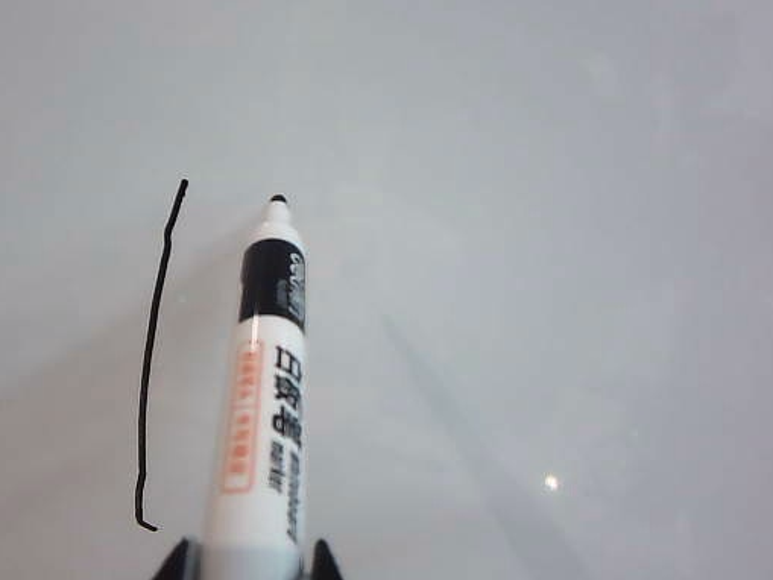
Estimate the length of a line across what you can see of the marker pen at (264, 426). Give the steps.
Physical span: about 1.3 cm
Edge pixels: (223, 423), (302, 429)
Span in the image = sqrt((302 - 223)^2 + (429 - 423)^2) = 79 px
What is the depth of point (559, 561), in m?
0.21
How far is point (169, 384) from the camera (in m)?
0.24
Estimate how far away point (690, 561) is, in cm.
19.7
